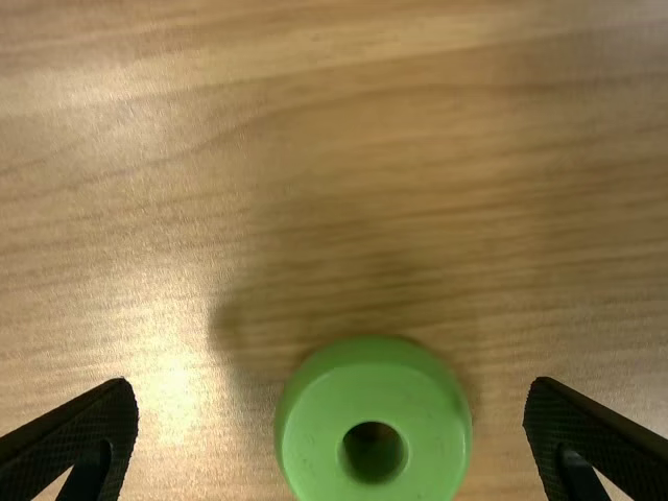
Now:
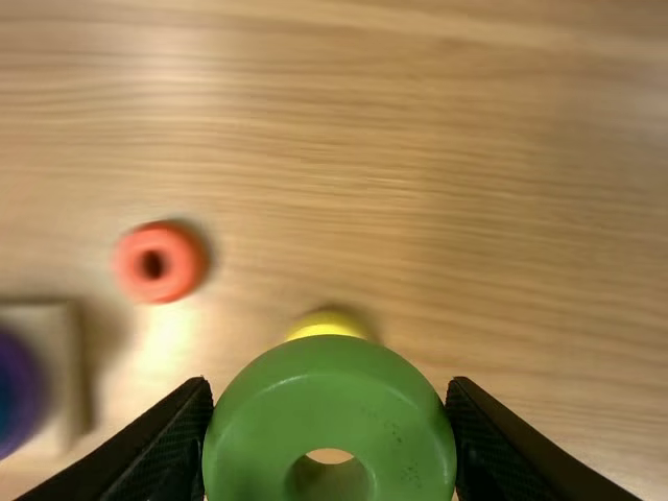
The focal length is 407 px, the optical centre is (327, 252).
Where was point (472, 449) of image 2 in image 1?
on the gripper
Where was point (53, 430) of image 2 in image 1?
out of view
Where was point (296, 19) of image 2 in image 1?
out of view
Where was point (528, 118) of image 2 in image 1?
[285, 204]
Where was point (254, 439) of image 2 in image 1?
moved
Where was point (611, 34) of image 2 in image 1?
[390, 14]
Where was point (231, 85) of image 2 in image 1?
out of view
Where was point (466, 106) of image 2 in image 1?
[168, 213]
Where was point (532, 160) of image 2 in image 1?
[316, 276]
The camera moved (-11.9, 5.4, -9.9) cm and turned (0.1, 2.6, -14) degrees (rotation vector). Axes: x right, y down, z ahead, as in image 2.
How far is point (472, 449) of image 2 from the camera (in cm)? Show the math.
In image 1: it moves with the camera, so can't triangulate
Depth by eye ≈ 7.8 cm
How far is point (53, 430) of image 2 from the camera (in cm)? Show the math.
In image 1: out of view, so can't triangulate
Depth by eye ≈ 21.8 cm
